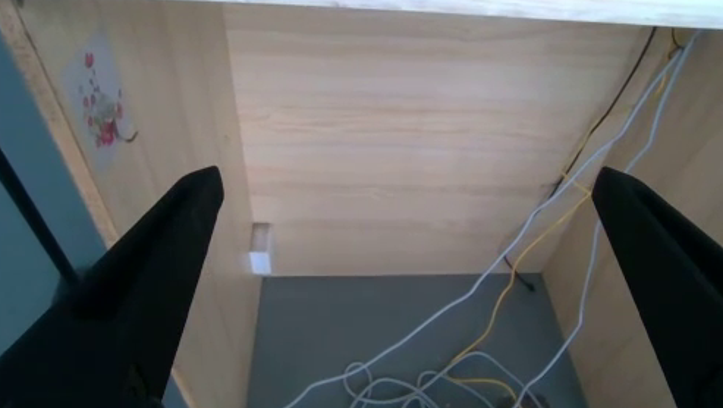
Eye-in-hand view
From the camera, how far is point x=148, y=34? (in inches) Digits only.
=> 18.3
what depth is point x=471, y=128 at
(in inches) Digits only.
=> 36.7
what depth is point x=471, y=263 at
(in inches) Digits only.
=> 49.0
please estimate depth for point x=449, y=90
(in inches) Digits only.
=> 34.2
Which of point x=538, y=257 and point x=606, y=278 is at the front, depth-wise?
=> point x=606, y=278
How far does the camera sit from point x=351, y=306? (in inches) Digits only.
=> 47.2
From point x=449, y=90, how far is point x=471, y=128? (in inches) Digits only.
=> 4.0
